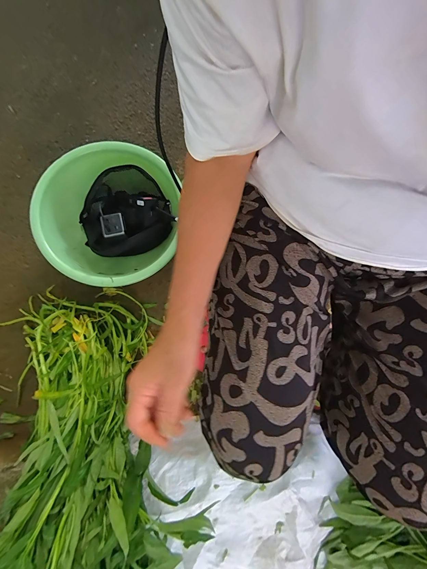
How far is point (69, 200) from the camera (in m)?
0.623
